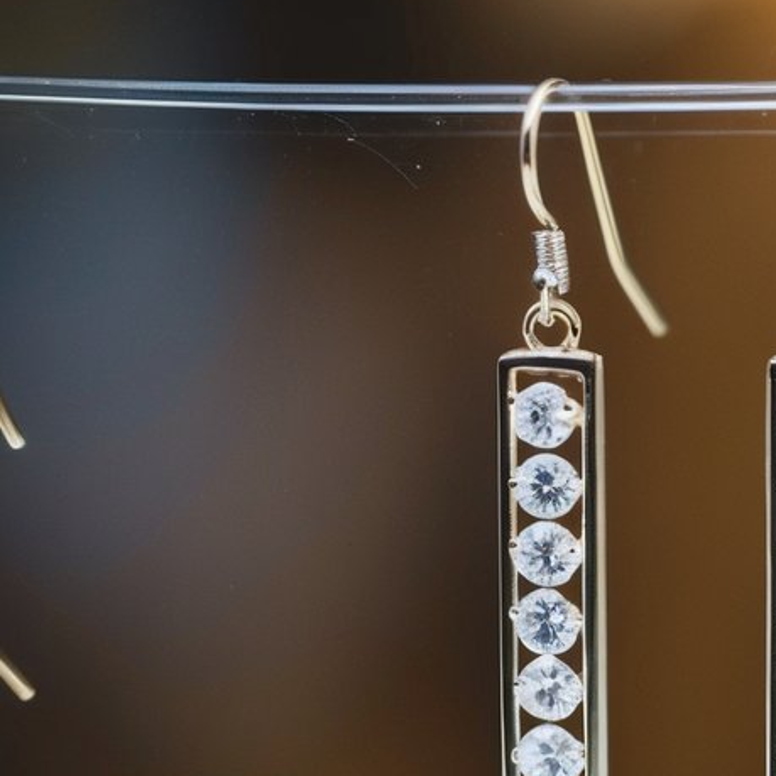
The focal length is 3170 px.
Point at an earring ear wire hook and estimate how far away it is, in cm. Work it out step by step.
Location: (597, 195)
Edge pixels: (530, 98), (655, 333)
Apparent span = sqrt((655 - 530)^2 + (333 - 98)^2) = 266 px
Actual span ≈ 1.2 cm
Distance = focal length * actual span / apparent span = 3170 * 1.2 / 266 = 14.3 cm
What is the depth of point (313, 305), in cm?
15.2
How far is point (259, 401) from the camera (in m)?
0.151
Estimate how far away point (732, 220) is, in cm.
15.1
